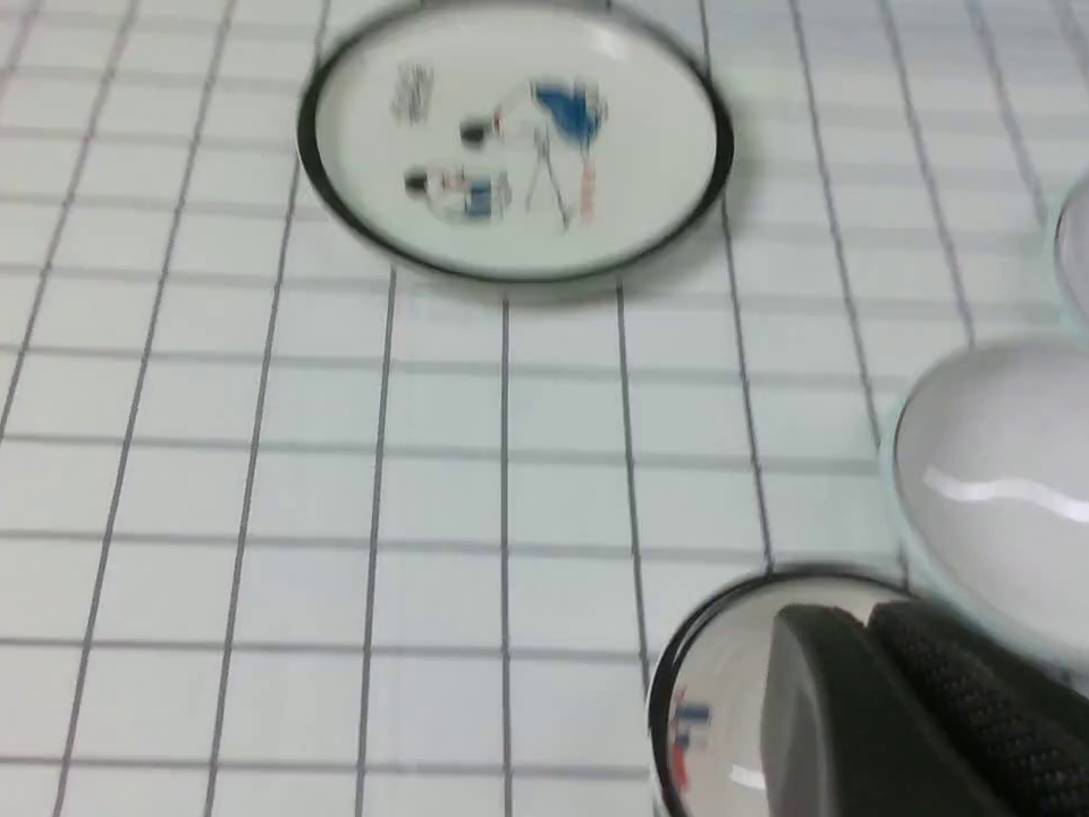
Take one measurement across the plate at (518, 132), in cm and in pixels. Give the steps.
Actual size: about 18.9 cm
Edges: (297, 134), (732, 151)
Size in pixels = sqrt((732 - 297)^2 + (151 - 134)^2) = 435 px
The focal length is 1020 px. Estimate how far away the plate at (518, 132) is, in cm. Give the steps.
Depth = focal length * actual size / size in pixels = 1020 * 18.9 / 435 = 44.3 cm
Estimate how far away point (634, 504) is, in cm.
38.2
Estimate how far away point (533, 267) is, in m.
0.43
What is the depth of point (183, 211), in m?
0.45
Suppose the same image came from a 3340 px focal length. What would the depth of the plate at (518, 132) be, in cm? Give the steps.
Depth = focal length * actual size / size in pixels = 3340 * 18.9 / 435 = 145.1 cm
